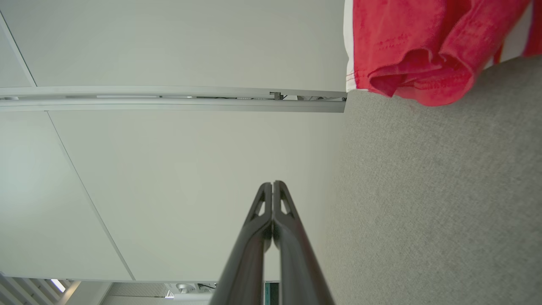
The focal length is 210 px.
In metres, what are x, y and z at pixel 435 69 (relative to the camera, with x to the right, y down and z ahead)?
(0.097, -0.049, 0.118)

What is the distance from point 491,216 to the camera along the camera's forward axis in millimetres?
118

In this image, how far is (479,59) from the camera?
9.0 cm

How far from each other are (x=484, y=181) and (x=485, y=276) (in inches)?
2.31

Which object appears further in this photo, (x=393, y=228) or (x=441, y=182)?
(x=393, y=228)

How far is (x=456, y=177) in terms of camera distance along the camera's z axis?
0.143 metres

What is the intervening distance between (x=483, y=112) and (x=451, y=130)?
0.026m

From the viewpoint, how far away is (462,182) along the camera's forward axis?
139 mm

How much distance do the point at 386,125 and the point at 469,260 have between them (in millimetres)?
149

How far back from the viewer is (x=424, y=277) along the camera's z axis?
0.169m

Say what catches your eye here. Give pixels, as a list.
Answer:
- garment (423, 50)

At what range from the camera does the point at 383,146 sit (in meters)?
0.242

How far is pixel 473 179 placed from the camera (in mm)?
131

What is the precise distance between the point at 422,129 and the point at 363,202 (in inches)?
5.53

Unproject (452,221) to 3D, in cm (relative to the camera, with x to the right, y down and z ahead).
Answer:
(13.2, 5.0, 14.6)

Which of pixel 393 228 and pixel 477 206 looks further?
pixel 393 228

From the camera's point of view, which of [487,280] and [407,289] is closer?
[487,280]

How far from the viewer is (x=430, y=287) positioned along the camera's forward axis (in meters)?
0.162
